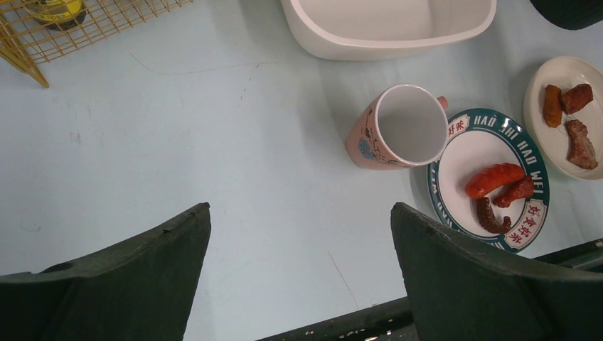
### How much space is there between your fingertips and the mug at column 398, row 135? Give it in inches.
9.9

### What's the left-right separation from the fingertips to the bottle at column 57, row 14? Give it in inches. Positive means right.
-8.4

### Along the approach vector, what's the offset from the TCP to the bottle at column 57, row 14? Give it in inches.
7.6

